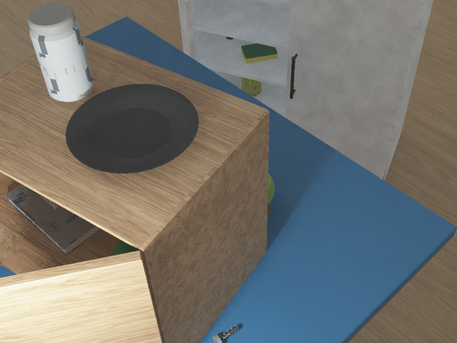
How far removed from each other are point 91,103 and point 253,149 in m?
0.224

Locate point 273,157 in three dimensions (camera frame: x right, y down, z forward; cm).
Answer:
(8.8, -2.7, 116.5)

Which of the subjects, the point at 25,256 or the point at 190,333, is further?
the point at 25,256

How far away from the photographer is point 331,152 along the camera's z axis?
1169 mm

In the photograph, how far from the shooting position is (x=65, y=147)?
2.456 ft

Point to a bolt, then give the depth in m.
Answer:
(224, 335), 0.893 m

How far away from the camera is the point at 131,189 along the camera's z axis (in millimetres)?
696

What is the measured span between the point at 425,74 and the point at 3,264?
6.622 feet

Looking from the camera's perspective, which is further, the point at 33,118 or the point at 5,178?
the point at 5,178

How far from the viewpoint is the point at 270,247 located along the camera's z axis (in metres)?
1.017

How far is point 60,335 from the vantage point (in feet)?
2.281

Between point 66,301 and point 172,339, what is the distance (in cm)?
20.2

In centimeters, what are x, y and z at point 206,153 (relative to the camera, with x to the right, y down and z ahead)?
(-2.7, -2.3, 73.3)

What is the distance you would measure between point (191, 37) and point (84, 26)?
4.712ft

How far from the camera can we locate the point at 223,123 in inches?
30.26

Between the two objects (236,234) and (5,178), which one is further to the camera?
(5,178)

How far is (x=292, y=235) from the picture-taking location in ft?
3.389

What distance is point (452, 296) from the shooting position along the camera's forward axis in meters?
1.776
